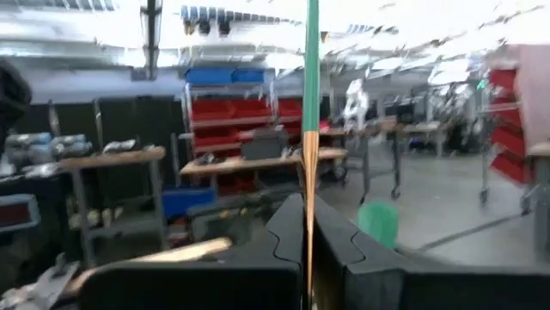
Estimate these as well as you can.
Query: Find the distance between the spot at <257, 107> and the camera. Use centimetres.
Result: 356.1 centimetres.
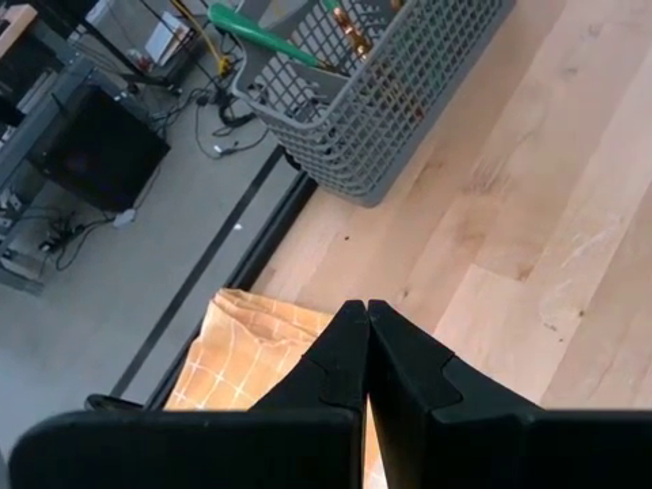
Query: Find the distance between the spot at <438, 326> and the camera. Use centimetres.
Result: 36.7 centimetres.
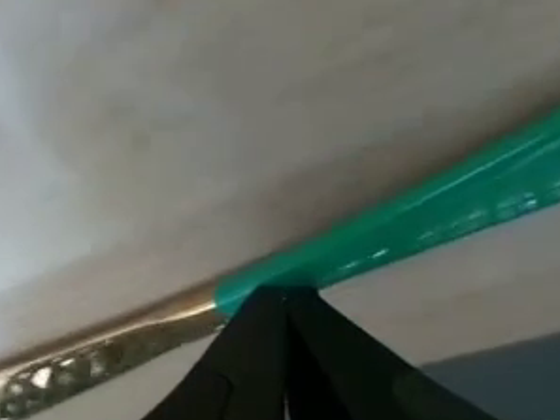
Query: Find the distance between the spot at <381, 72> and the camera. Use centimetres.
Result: 8.7 centimetres.
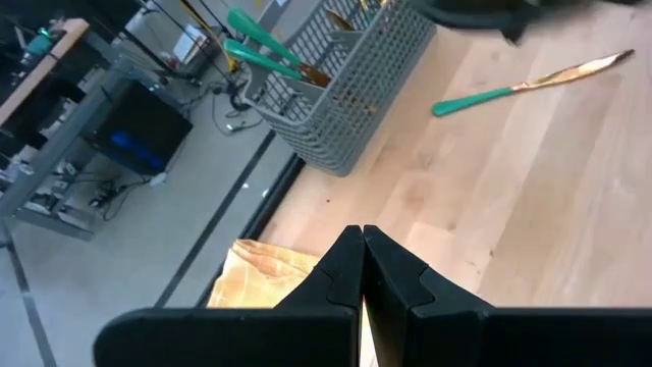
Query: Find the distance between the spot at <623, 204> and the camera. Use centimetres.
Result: 31.5 centimetres.
